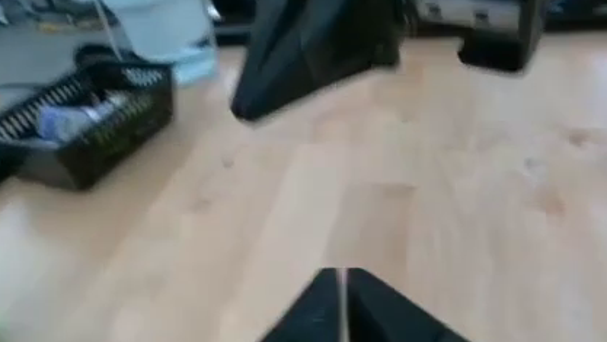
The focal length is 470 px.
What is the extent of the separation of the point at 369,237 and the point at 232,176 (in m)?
0.13

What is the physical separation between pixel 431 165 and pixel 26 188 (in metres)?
0.33

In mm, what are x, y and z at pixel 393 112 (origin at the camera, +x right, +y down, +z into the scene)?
(79, -51, 421)

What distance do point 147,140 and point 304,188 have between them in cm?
17.3

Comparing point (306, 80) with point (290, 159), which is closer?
point (306, 80)

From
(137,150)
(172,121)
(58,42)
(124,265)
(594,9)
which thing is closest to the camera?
(124,265)

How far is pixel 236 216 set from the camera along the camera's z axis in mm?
328

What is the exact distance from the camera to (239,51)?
596mm

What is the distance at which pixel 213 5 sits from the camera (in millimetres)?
287

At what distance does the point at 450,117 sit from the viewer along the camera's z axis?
0.40 metres

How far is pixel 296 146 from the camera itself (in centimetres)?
39.5

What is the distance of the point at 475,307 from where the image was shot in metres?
0.24

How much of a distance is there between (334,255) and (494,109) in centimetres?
21.2

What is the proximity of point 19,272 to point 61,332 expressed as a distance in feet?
0.24

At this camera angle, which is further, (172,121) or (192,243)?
(172,121)

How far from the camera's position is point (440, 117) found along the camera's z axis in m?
0.40

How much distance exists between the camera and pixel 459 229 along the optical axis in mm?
290

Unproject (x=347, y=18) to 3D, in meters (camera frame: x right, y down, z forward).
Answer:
(0.018, -0.064, 0.203)

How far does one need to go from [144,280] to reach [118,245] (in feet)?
0.15

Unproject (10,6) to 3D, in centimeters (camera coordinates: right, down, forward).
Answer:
(-243.4, -136.4, 392.5)

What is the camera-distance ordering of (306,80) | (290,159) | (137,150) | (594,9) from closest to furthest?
(306,80)
(290,159)
(137,150)
(594,9)

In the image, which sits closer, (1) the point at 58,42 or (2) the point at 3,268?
(2) the point at 3,268

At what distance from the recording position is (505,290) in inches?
9.76
